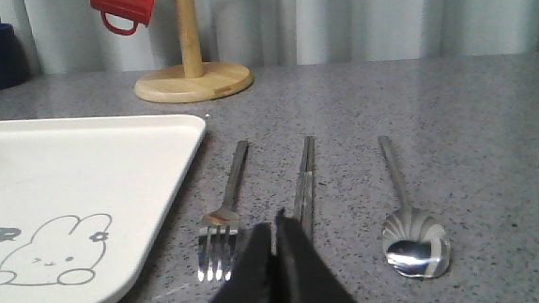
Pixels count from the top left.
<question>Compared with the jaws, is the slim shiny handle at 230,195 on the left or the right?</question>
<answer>Left</answer>
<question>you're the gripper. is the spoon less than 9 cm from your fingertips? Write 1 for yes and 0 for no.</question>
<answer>0</answer>
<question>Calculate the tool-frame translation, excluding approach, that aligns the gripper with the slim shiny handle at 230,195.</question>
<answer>3.2 cm left / 9.1 cm down</answer>
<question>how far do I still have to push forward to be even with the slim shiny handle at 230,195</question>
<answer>Approximately 19.6 cm</answer>
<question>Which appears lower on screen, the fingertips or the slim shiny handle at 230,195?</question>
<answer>The fingertips</answer>
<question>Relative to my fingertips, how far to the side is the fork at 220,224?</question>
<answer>3.3 cm left</answer>
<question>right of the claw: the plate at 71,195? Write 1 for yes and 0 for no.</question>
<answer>0</answer>
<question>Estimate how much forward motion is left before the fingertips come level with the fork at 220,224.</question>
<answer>Approximately 14.2 cm</answer>
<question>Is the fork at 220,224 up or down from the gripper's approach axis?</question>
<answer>Down</answer>
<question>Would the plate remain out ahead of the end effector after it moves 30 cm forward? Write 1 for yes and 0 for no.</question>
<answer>0</answer>
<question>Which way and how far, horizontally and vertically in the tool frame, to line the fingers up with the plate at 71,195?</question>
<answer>15.2 cm left / 9.8 cm down</answer>
